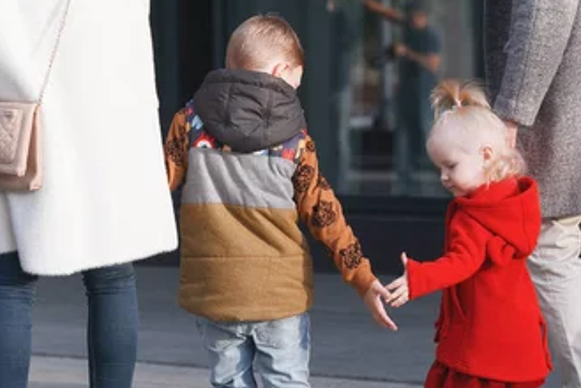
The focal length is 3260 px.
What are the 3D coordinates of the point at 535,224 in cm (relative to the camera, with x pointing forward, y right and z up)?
(865, 65, -8)

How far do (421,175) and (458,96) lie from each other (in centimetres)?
1044

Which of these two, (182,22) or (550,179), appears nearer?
(550,179)

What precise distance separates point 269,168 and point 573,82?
146cm

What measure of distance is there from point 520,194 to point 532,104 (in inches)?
23.9

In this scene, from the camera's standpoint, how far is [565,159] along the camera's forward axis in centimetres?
936

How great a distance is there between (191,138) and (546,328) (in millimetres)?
1364

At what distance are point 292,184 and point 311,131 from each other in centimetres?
1133

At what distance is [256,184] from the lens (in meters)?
8.19

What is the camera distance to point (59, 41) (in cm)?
757

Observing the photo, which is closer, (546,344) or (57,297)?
(546,344)

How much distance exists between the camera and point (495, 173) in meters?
8.58

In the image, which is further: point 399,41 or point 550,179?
point 399,41

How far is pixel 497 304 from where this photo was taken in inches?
340

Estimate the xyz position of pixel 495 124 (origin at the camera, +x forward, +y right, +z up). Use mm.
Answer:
(8621, 542, 184)

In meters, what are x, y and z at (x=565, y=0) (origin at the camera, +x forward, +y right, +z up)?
(9.10, 0.77, 0.54)

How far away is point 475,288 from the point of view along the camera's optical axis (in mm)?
8637

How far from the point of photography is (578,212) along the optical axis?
9.34 m

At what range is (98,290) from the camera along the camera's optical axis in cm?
798

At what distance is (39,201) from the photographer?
7584 mm

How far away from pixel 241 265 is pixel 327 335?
638 cm
